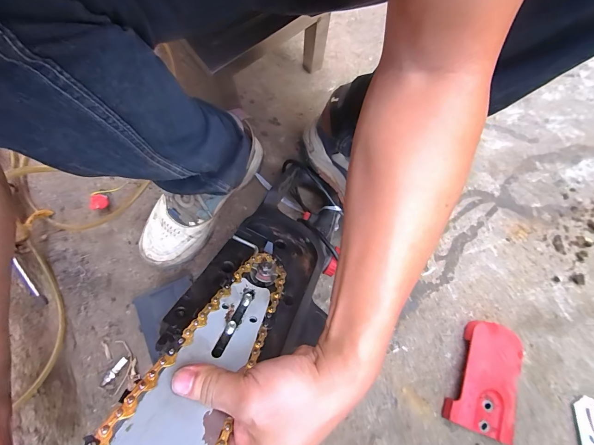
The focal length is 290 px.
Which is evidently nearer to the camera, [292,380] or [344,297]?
[292,380]

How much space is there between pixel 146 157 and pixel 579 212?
0.72m

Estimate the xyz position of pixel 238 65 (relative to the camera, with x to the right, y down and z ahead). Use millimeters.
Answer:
(-93, -251, 467)

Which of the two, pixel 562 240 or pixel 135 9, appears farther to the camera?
pixel 562 240

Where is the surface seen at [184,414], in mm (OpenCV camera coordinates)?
(-76, 129, 195)

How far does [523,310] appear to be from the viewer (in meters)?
0.53

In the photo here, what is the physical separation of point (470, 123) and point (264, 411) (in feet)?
0.74

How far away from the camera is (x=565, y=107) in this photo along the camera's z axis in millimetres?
588

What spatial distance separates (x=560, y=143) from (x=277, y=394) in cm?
71.3

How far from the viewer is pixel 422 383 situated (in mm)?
486

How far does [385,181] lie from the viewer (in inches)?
7.80

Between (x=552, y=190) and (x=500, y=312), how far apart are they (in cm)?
26.0

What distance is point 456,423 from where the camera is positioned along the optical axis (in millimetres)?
447

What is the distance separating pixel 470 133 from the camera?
19.4 centimetres

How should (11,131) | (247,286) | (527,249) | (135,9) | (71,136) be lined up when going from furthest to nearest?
(527,249) → (247,286) → (135,9) → (71,136) → (11,131)

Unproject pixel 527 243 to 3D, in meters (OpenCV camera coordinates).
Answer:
(0.429, 0.039, 0.547)

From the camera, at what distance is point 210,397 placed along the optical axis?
19.1 centimetres

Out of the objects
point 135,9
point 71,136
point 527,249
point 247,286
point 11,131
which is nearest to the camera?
point 11,131

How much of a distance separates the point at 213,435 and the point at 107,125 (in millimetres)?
220

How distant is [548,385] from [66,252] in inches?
34.51

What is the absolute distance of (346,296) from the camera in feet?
0.67

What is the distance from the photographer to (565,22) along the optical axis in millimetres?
183

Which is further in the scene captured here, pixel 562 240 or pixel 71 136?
pixel 562 240
